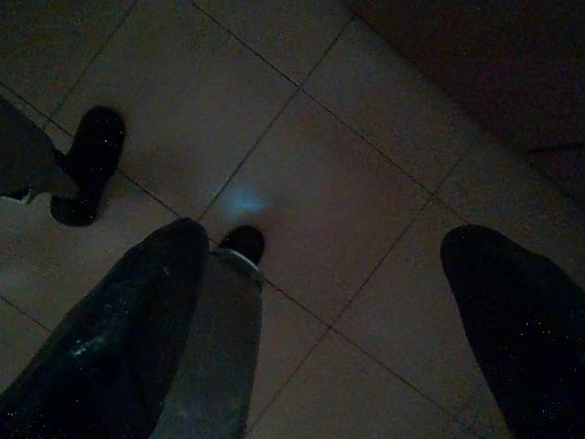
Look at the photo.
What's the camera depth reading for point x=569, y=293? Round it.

0.07 metres.

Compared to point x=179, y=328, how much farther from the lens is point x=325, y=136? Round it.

0.55 metres.

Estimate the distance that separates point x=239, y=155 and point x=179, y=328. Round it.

0.56 metres.

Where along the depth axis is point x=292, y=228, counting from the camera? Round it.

0.64 metres.

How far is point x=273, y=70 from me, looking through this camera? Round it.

0.61 metres.

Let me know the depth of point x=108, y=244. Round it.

0.62 metres.

